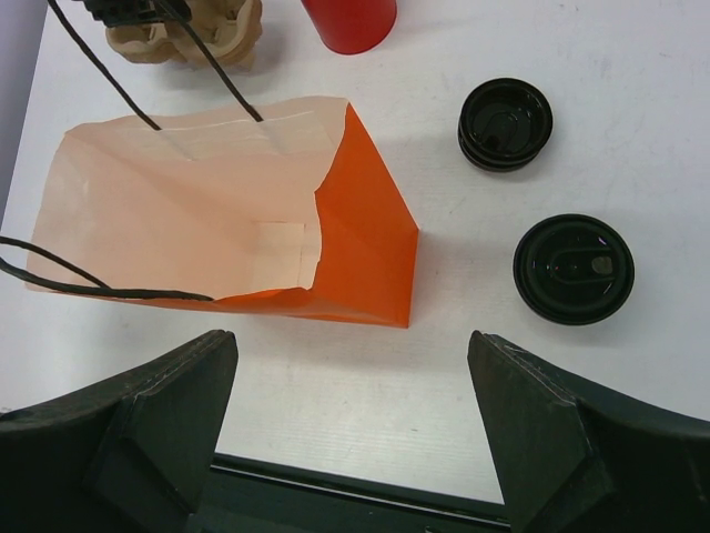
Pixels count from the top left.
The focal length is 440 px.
Q1. How far off is the orange paper bag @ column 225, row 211 from the hand's fingertips?
a) 0.355 meters
b) 0.220 meters
c) 0.573 meters
d) 0.137 meters
A1. a) 0.355 meters

